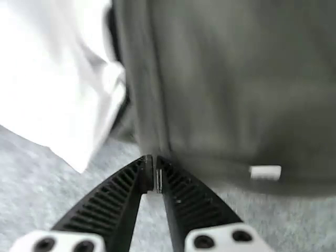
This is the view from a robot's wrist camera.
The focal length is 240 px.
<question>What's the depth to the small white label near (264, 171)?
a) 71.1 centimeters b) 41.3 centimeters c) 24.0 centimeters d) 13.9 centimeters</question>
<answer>d</answer>
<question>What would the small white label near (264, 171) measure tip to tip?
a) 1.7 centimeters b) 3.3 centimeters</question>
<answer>a</answer>
